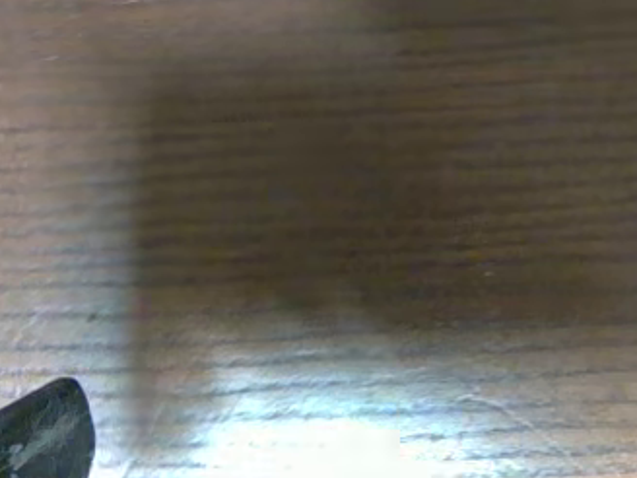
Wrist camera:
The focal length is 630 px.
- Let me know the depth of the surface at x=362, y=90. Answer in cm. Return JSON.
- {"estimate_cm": 11.4}
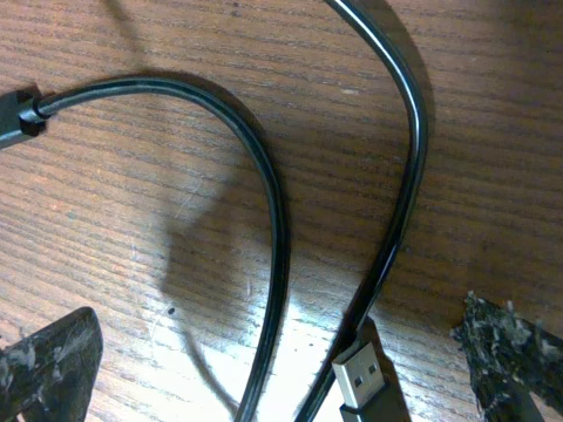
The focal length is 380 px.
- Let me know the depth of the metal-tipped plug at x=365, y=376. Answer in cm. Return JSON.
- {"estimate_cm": 9.7}
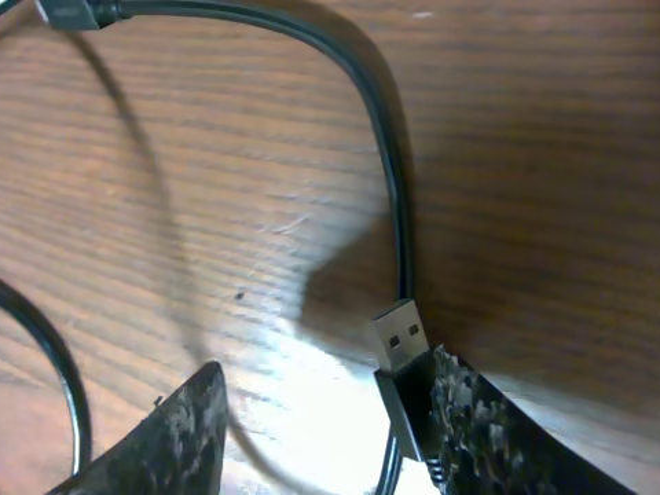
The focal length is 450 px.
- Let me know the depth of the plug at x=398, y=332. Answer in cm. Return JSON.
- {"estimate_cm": 10.2}
